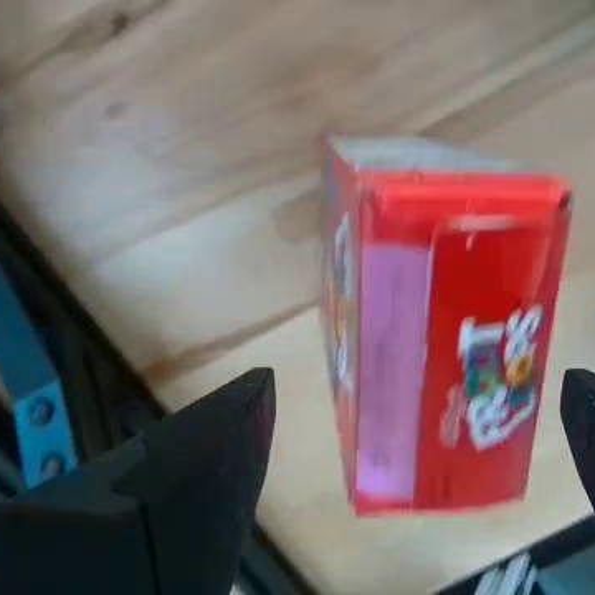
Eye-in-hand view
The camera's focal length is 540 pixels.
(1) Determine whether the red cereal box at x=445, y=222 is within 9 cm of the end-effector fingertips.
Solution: Yes
